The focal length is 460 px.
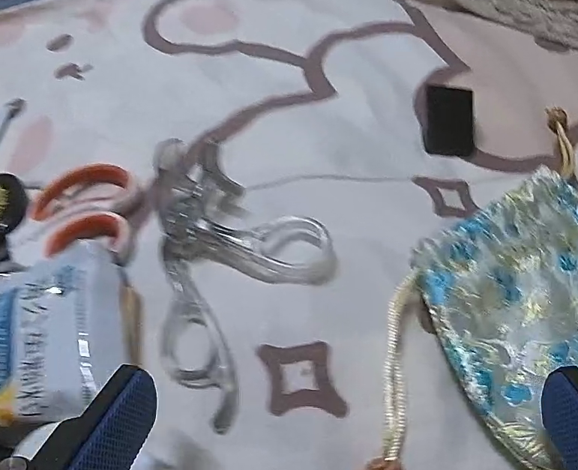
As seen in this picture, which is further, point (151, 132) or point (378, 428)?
point (151, 132)

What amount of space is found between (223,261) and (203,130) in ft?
0.281

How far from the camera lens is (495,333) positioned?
13.2 cm

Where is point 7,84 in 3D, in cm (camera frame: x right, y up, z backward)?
(-21.7, 11.2, -29.2)

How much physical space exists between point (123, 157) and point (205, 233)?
8.0 cm

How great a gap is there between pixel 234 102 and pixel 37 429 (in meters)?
0.180

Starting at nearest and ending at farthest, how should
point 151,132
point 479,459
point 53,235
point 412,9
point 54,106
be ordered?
point 479,459, point 53,235, point 151,132, point 54,106, point 412,9

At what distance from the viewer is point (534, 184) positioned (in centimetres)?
15.7

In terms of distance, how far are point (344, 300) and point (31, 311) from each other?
11.4 centimetres

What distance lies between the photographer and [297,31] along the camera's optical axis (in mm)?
276

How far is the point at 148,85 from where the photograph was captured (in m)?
0.257

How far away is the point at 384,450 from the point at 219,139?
0.155m

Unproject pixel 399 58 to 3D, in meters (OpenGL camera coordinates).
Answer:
(0.062, 0.104, -0.251)

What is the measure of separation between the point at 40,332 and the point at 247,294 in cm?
7.6

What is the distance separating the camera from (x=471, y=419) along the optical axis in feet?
0.406

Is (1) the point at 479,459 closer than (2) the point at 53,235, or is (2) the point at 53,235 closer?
(1) the point at 479,459

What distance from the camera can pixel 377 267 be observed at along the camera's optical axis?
0.524 ft

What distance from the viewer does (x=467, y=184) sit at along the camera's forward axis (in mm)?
189

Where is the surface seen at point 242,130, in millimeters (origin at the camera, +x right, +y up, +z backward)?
(-23, 50, -219)

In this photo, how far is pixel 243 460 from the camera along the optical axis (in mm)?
126

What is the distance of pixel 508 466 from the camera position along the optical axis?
0.370ft

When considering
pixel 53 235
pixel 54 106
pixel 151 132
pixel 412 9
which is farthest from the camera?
pixel 412 9

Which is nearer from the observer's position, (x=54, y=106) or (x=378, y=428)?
(x=378, y=428)
